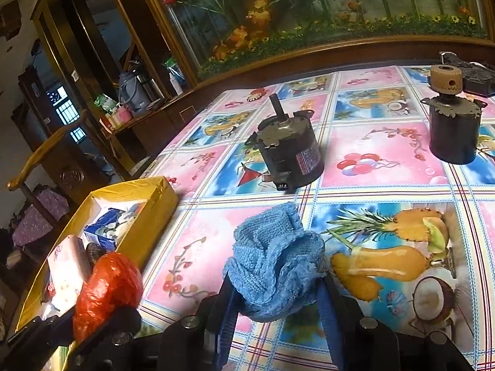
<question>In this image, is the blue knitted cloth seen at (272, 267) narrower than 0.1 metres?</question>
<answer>Yep</answer>
